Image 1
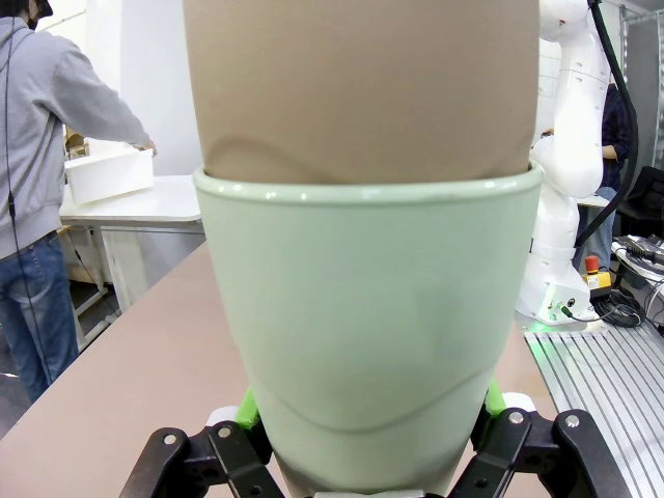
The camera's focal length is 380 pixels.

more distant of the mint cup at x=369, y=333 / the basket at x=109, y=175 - the basket
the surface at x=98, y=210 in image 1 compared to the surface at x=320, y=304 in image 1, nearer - the surface at x=320, y=304 in image 1
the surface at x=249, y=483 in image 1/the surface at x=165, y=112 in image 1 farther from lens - the surface at x=165, y=112 in image 1
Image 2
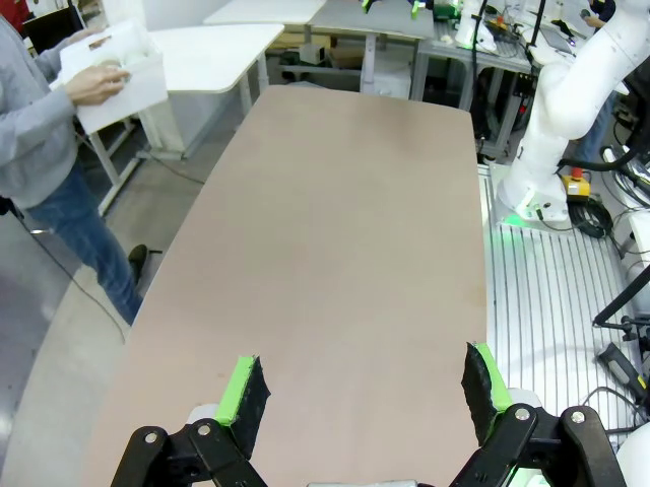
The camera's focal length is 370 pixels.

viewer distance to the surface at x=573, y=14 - 2119 mm
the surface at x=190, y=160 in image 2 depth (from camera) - 2228 mm
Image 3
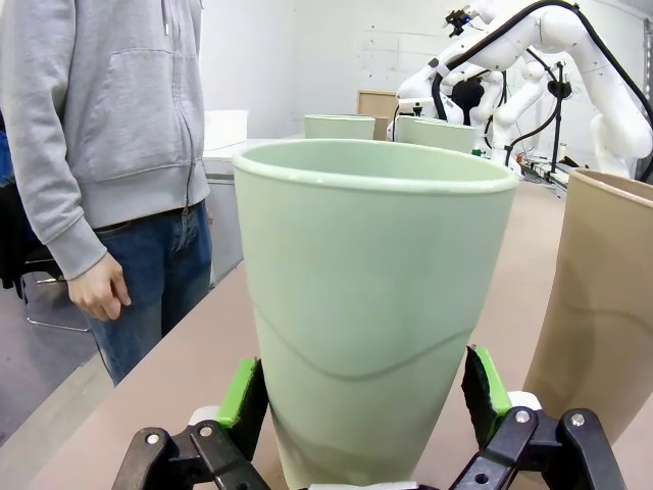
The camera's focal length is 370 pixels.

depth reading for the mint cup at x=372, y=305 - 73 mm
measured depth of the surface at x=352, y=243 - 67 mm
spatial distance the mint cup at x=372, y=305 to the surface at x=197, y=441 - 60 mm
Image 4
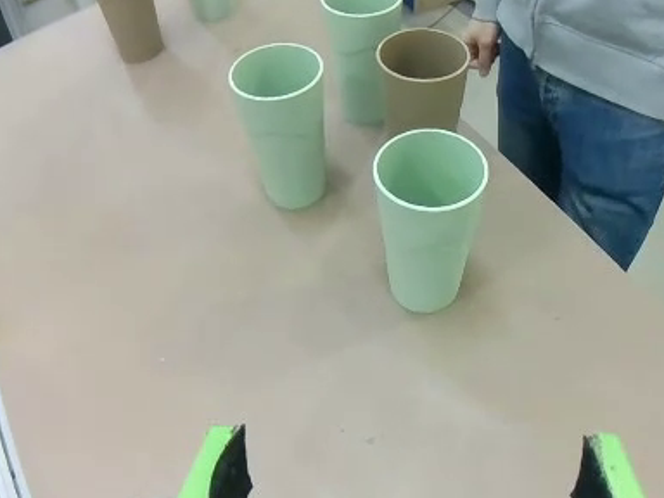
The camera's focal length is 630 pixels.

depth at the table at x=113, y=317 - 598 mm
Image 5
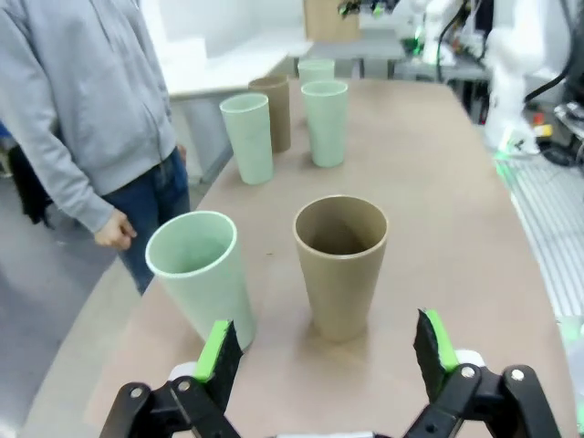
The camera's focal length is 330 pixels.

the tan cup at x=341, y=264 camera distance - 268 mm
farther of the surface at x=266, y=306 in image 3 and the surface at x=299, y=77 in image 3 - the surface at x=299, y=77 in image 3
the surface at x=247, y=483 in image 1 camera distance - 76 mm
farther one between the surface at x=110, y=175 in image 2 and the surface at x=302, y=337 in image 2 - the surface at x=110, y=175 in image 2
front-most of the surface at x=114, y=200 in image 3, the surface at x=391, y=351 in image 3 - the surface at x=391, y=351 in image 3
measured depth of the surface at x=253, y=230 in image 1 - 60 mm
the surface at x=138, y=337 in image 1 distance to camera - 474 mm
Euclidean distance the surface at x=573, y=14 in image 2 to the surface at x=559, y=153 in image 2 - 2676 mm
